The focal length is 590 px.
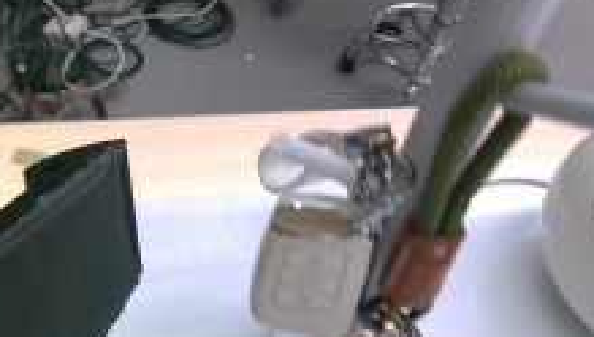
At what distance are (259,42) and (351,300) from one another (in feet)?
4.387

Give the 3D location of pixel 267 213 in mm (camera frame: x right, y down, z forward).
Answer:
(-16, 26, 347)

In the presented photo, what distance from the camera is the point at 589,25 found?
1878 mm

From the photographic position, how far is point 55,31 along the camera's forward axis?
1.326m

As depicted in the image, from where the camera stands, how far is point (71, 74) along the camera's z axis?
1270 mm

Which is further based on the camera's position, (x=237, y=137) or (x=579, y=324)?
(x=237, y=137)

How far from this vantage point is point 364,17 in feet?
5.413

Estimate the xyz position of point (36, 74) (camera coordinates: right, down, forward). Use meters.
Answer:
(-0.521, -0.191, 1.236)

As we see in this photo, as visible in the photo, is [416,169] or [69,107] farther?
[69,107]

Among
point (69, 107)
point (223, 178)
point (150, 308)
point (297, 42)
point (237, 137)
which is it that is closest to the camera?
point (150, 308)

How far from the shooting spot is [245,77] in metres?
1.390

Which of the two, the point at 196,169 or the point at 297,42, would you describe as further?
the point at 297,42

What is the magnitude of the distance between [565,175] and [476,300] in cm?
8.3

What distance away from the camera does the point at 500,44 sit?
136 mm

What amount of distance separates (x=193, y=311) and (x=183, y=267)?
0.025 m

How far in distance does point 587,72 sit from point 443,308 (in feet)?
5.348

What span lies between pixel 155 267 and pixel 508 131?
213mm

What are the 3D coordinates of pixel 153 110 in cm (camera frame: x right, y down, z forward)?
(-29.9, -12.4, 127.3)

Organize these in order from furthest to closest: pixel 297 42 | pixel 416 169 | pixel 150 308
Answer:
pixel 297 42, pixel 150 308, pixel 416 169

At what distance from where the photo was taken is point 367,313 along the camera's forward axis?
0.696 feet

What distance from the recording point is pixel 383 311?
0.702ft

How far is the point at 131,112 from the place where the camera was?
1.252 m

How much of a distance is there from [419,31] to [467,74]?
144.3 centimetres
